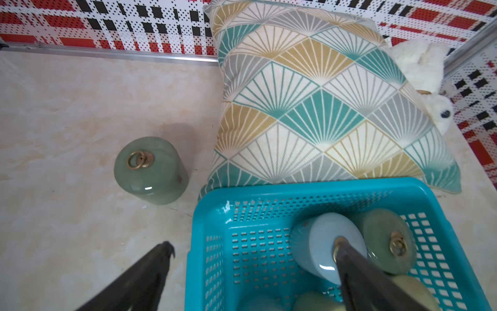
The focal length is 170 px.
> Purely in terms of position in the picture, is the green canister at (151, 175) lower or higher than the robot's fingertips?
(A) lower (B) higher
B
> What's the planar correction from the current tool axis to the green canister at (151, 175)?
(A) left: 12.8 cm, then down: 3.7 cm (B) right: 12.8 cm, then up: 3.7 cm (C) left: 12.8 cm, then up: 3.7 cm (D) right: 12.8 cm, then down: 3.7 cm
A
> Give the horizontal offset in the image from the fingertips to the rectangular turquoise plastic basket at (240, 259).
left: 1.5 cm
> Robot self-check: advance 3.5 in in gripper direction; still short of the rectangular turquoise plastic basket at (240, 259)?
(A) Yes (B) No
A
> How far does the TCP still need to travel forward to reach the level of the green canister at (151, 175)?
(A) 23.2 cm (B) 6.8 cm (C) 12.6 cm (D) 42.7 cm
C
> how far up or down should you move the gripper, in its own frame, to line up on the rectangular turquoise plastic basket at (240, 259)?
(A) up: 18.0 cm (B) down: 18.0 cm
B
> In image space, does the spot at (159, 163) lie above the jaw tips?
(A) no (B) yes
B
